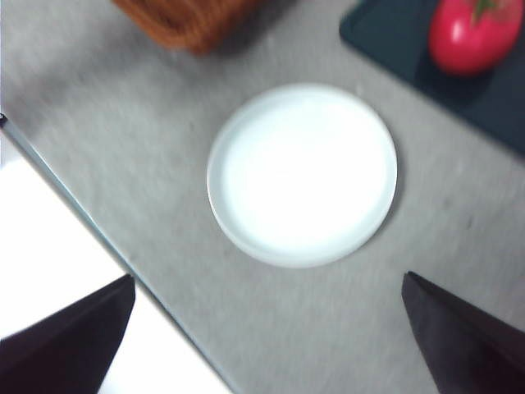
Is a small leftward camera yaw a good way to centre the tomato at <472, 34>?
No
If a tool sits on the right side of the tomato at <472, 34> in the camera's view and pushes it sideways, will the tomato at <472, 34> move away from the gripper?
No
